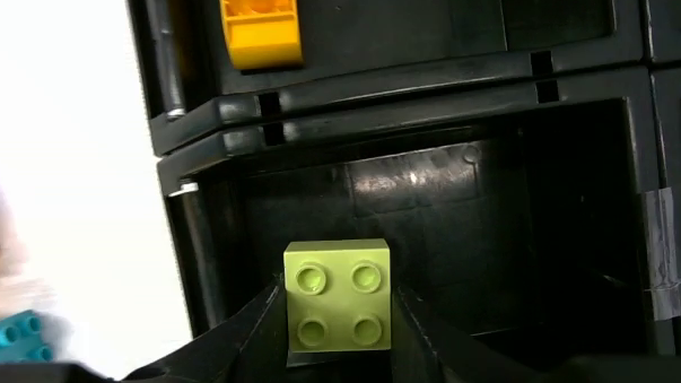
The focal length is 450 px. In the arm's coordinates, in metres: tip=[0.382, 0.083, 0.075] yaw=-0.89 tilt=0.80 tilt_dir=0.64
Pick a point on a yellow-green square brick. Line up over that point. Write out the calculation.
Yellow-green square brick: pixel (337, 294)
Going straight down, the gripper lands at: (338, 292)
Gap right in the image ≈ -0.001 m
Gap up in the image ≈ 0.002 m
Image right, in the arm's axes = (cos(yaw), sin(yaw)) = (cos(-0.89), sin(-0.89)) = (0.629, -0.777)
Image up, in the arm's axes = (-sin(yaw), cos(yaw)) = (0.777, 0.629)
Move = gap right × image right + gap up × image up = -0.001 × (0.629, -0.777) + 0.002 × (0.777, 0.629) = (0.001, 0.002) m
New position = tip + move = (0.382, 0.083) + (0.001, 0.002) = (0.383, 0.085) m
Length of the move = √(0.001² + 0.002²) = 0.002 m
Lined up to begin with (within 0.02 m)? 0.002 < 0.02, so yes
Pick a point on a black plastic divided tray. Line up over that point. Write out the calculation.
Black plastic divided tray: pixel (433, 83)
Going straight down, the gripper lands at: (338, 292)
Gap right in the image ≈ 0.030 m
Gap up in the image ≈ 0.067 m
Image right, in the arm's axes = (cos(yaw), sin(yaw)) = (cos(-0.89), sin(-0.89)) = (0.629, -0.777)
Image up, in the arm's axes = (-sin(yaw), cos(yaw)) = (0.777, 0.629)
Move = gap right × image right + gap up × image up = 0.030 × (0.629, -0.777) + 0.067 × (0.777, 0.629) = (0.071, 0.019) m
New position = tip + move = (0.382, 0.083) + (0.071, 0.019) = (0.453, 0.102) m
Length of the move = √(0.071² + 0.019²) = 0.073 m
Lined up to begin with (within 0.02 m)? 0.073 ≥ 0.02, so no
